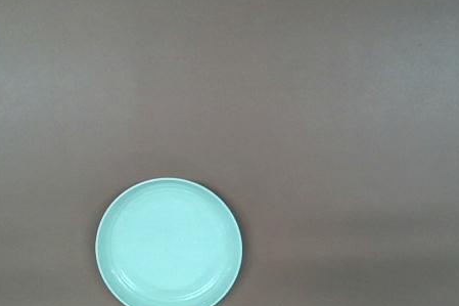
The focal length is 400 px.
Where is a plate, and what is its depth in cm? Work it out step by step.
Location: (168, 247)
Edge pixels: (96, 248), (241, 248)
Apparent size = 241 - 96 = 145 px
Actual size ≈ 19.7 cm
Distance from the camera = focal length · actual size / apparent size = 400 · 19.7 / 145 = 54.3 cm
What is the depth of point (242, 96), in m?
0.529
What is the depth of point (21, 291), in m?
0.573
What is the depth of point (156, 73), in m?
0.527
